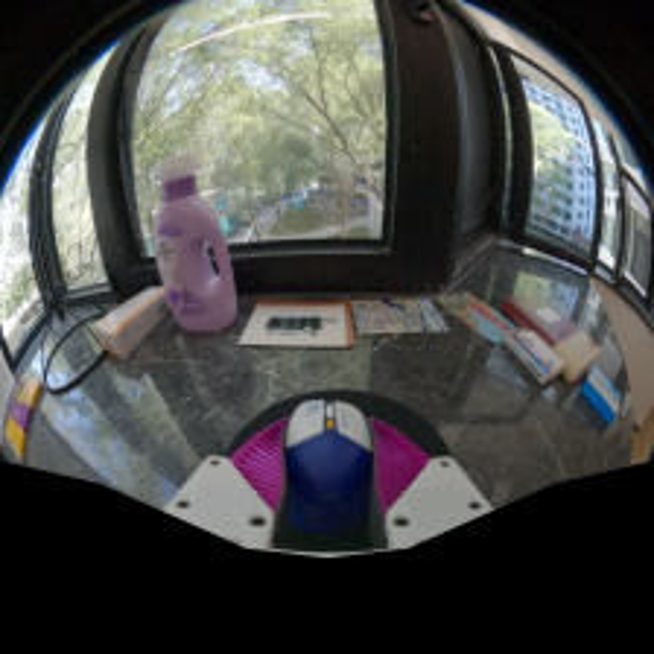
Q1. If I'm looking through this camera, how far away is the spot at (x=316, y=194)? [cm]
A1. 41.5 centimeters

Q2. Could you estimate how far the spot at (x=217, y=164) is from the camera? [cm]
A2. 37.0 centimeters

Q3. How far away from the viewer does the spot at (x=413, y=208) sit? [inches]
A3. 14.4 inches

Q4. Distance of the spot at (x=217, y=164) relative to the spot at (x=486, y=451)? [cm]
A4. 58.7 centimeters

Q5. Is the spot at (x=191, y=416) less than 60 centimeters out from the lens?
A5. yes

